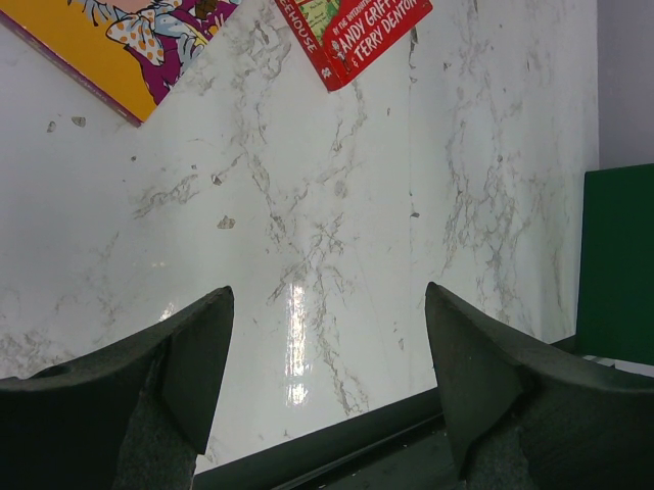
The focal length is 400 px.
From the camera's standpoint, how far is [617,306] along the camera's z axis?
1.848ft

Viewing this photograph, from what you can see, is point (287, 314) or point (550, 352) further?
point (287, 314)

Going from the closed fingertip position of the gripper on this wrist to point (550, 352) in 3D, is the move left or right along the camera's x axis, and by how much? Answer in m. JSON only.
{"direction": "right", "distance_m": 0.048}

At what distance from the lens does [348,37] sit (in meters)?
0.27

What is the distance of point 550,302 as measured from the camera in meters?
0.53

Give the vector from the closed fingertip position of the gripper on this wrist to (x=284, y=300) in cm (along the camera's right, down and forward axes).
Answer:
(-2.9, 1.6, 10.7)

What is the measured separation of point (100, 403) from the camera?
0.07 meters

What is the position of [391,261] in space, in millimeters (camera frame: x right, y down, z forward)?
(48, 13, 325)

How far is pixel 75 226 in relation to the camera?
0.596 feet

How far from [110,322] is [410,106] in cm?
27.7

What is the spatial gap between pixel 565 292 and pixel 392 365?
37.8 cm

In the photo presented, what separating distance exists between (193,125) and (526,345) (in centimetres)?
19.7

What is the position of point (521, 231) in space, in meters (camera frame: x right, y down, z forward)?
(0.228, -0.018, 0.480)

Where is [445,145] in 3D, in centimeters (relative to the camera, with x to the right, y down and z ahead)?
(10.5, -9.5, 37.5)

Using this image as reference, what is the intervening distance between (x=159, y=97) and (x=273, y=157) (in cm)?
7.7

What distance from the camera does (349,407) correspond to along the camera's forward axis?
0.29 m

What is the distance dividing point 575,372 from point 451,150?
0.34 m

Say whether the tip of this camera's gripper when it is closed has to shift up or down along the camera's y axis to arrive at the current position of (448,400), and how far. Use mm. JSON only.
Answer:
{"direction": "down", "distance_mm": 28}

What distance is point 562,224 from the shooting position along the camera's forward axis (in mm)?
567

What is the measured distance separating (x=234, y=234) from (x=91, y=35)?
11.6cm

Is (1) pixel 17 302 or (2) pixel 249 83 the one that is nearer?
(1) pixel 17 302

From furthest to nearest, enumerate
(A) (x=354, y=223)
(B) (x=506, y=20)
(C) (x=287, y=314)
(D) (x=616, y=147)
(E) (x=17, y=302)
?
(D) (x=616, y=147) > (B) (x=506, y=20) > (A) (x=354, y=223) > (C) (x=287, y=314) > (E) (x=17, y=302)

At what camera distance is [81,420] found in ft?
0.20

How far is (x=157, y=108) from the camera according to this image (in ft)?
0.68

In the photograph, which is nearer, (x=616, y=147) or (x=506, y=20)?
(x=506, y=20)

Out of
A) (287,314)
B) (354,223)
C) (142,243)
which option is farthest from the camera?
(354,223)

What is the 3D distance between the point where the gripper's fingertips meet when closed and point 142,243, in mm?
109
